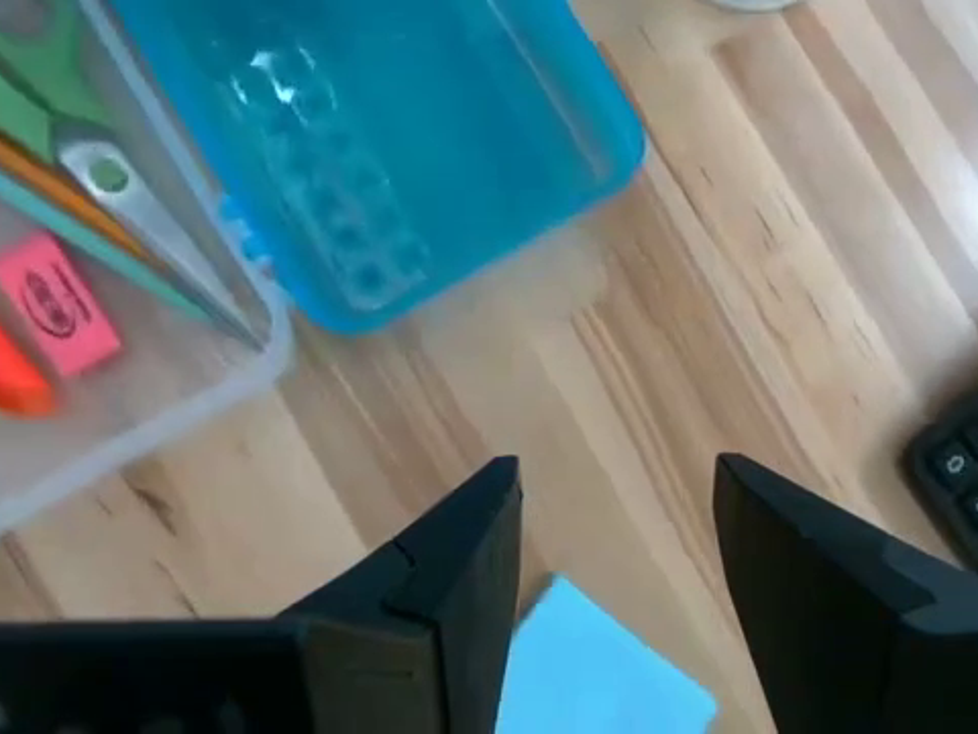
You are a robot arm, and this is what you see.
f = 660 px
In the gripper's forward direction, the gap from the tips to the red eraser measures eleven centimetres.
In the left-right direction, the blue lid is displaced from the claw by seven centimetres left.
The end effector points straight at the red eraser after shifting eighteen centimetres left and zero centimetres up.
